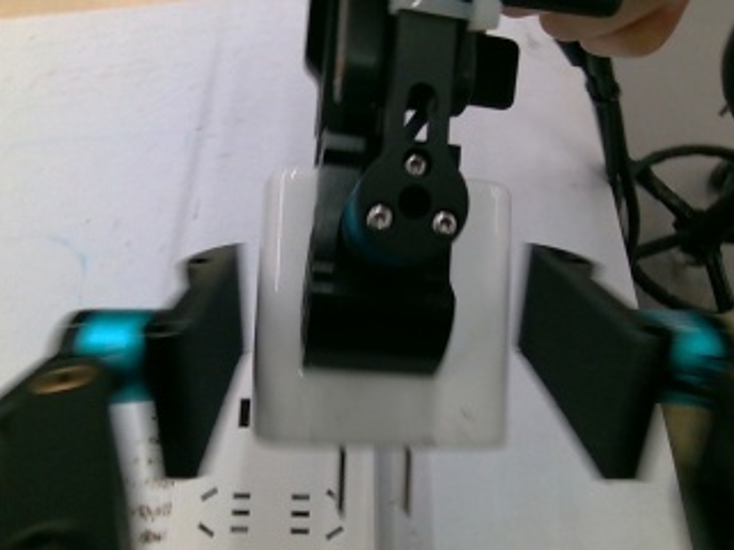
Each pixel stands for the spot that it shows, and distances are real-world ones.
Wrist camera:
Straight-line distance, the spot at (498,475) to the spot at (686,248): 87 cm.
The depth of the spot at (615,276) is 26 cm.
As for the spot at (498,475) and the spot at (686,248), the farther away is the spot at (686,248).
